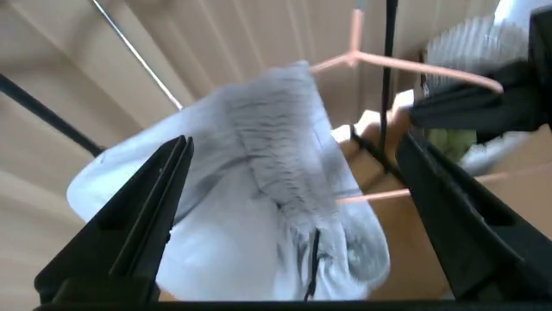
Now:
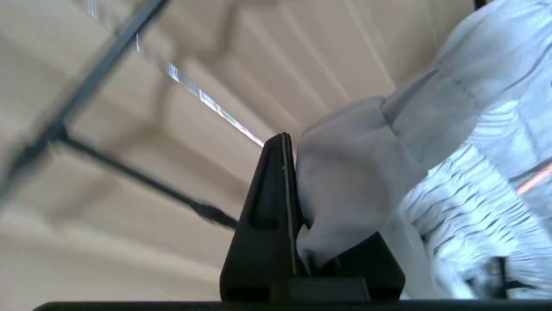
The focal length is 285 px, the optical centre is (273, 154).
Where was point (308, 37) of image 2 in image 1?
[251, 21]
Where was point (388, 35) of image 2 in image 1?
[321, 44]
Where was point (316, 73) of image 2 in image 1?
[251, 57]
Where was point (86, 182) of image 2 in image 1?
out of view
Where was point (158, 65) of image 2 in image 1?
out of view
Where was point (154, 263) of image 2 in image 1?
[35, 200]
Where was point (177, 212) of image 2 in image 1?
[74, 154]
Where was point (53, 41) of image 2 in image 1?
out of view
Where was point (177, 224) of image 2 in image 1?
[72, 165]
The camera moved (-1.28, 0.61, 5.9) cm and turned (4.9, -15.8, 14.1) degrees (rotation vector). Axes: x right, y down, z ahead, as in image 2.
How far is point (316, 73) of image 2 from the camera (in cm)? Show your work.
Same point in image 1: (251, 57)
Lens distortion: small
With the camera's turn undone = (251, 57) rotated by (-4.9, 15.8, -14.1) degrees = (309, 81)
Disparity in y = 81 - 73 = 8 px, too small to triangulate
Depth ≈ 75.5 cm
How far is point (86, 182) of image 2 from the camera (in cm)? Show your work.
Same point in image 1: out of view, so can't triangulate
Depth ≈ 62.2 cm
